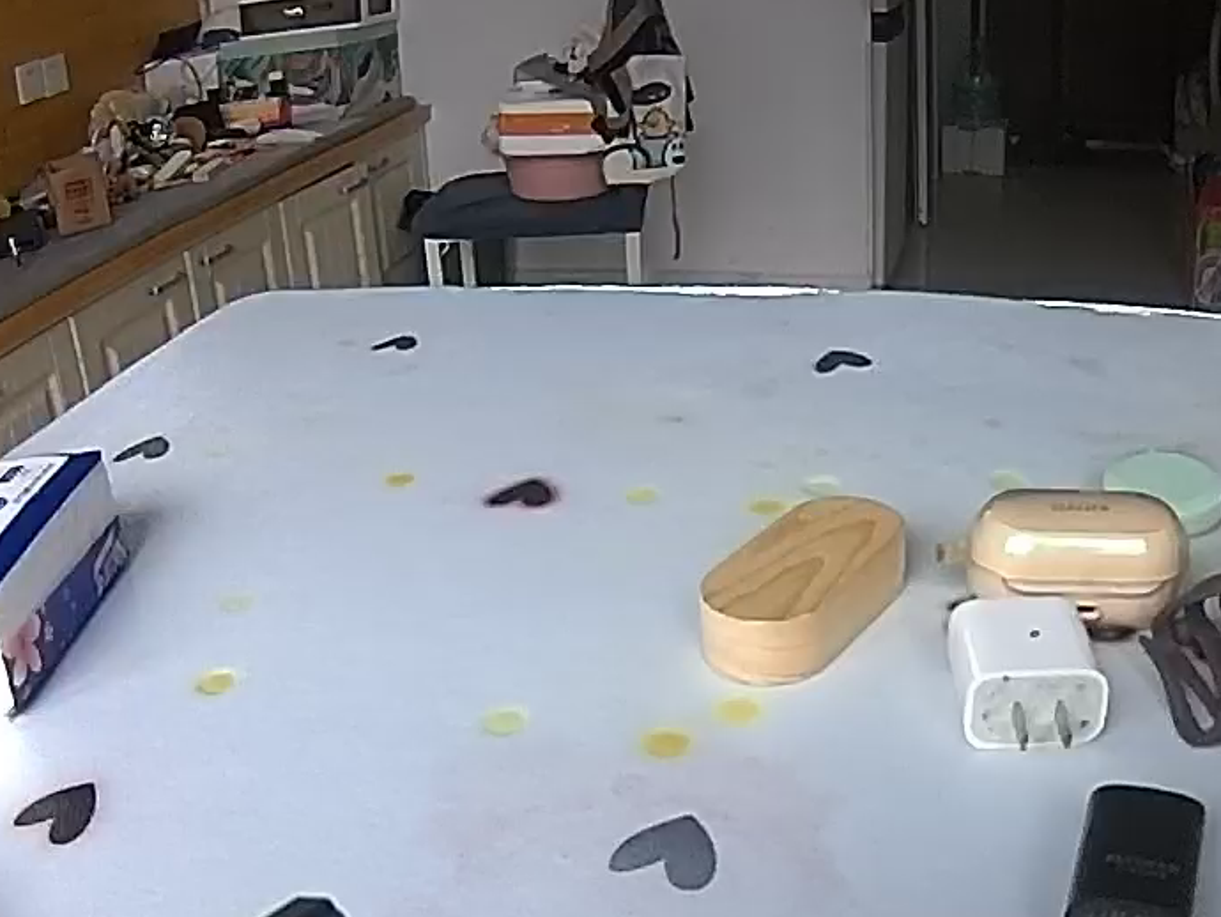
- Where in the image do you see a wooden oval case, and how far from the camera (in cm)? Not visible? Then just say missing.
- x=802, y=586, 42.2 cm
- Tell me if the white charger would slide into a 6 cm opening without touching the sides. Reply YES or NO. Not visible? Then just say missing.
- YES.
- Find a beige earbud case. Give the pixel, then the depth in cm. Not visible? Then just say missing.
- x=1082, y=540, 42.0 cm
